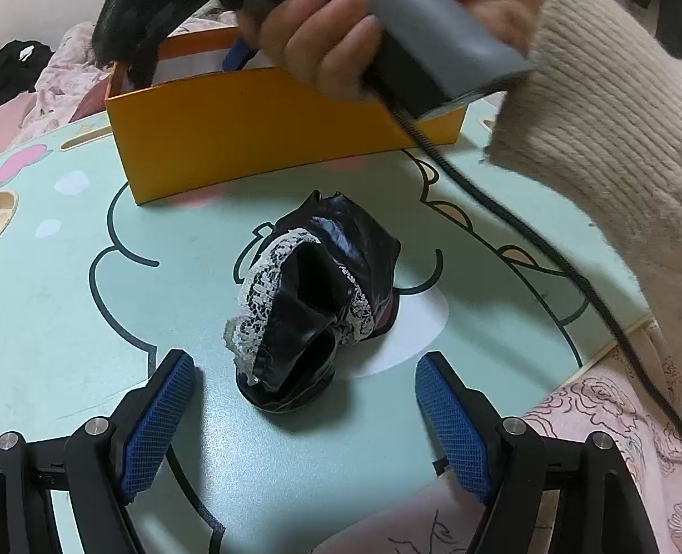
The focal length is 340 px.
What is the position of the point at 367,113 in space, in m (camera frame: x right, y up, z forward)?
(0.020, 0.109, 0.210)

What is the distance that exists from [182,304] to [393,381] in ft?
0.334

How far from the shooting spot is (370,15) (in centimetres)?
10.1

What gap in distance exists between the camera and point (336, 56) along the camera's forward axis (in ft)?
0.370

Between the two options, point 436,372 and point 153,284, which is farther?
point 153,284

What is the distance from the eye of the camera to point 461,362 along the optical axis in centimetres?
15.3

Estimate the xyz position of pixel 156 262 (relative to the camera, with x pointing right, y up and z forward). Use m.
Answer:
(-0.095, 0.007, 0.159)

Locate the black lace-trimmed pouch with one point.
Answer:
(313,305)

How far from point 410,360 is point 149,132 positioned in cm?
17.6

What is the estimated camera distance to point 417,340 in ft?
0.514

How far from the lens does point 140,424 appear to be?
0.073 metres

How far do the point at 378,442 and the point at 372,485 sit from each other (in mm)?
18

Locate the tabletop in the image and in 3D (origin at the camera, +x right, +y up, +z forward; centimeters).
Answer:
(27, 316), at (-16.2, -2.3, 12.2)

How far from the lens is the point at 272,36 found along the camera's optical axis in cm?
11.9

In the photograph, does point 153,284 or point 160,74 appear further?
point 160,74

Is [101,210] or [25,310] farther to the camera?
[101,210]

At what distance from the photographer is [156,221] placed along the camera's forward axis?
0.578ft

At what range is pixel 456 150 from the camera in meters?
0.277

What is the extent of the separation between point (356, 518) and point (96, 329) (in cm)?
14.0
